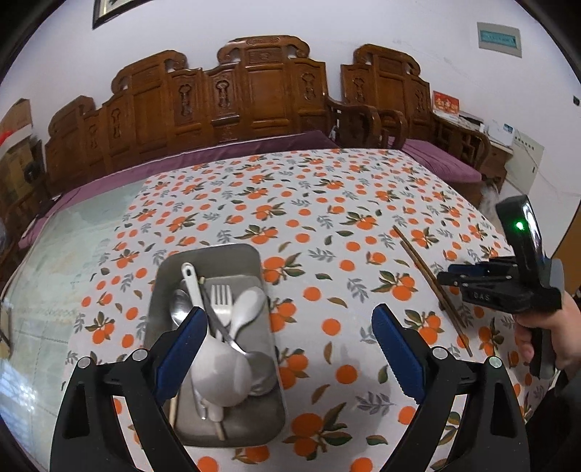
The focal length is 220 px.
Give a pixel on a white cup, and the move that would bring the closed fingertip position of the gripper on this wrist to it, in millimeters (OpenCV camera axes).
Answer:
(222, 378), offset (-56, 74, 26)

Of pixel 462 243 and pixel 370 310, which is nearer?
pixel 370 310

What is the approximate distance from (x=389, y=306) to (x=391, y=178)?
14.82 inches

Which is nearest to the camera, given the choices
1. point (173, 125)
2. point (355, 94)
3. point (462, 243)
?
point (462, 243)

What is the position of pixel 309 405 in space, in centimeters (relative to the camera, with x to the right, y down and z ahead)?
(1.8, 14.7, 17.0)

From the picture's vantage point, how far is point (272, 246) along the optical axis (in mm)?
328

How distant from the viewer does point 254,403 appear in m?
0.170

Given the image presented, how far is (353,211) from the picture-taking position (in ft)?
1.290

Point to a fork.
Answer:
[222,296]

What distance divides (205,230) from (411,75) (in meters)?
1.636

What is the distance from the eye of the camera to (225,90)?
981mm

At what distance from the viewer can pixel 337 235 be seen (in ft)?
1.125

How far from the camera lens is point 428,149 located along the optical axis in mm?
1041

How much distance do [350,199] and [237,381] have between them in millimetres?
370

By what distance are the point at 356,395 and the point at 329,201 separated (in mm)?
334

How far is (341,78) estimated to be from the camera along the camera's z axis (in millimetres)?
1046

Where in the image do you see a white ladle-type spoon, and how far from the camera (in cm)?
[191,281], 24.7 cm

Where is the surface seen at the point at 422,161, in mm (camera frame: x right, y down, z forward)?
(599, -388, 833)

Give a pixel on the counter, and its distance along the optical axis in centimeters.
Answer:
(327,203), 41.1 centimeters

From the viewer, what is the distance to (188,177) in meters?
0.535

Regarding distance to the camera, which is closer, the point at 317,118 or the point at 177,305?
the point at 177,305

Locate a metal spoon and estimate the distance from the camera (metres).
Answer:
(179, 303), 0.225 metres

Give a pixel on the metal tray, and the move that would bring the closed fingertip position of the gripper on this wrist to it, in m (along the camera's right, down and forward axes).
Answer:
(254, 261), offset (-0.041, -0.017, 0.129)
